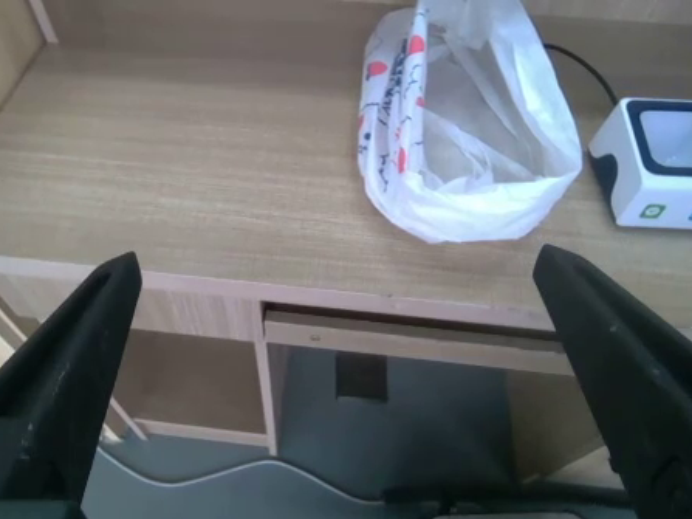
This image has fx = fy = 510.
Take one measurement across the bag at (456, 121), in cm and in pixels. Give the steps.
Physical size ≈ 18.7 cm
Edge pixels: (359, 121), (573, 121)
Size in pixels = 573 - 359 = 214 px
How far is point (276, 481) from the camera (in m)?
1.041
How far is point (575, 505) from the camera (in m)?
1.009
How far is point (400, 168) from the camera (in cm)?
42.9
